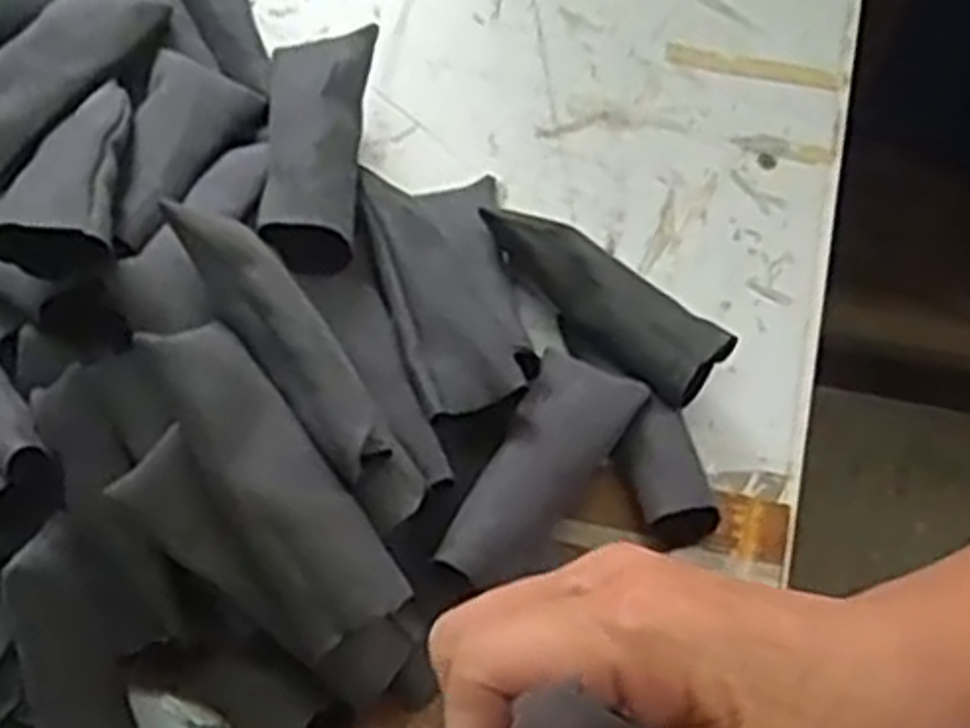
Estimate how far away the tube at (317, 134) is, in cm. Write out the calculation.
Endpoints: (325, 38), (298, 271)
Physical span ~ 8.6 cm
Apparent span = sqrt((325 - 298)**2 + (271 - 38)**2) = 235 px
Focal length ~ 1190 px
Depth = focal length * physical span / apparent span = 1190 * 8.6 / 235 = 43.5 cm
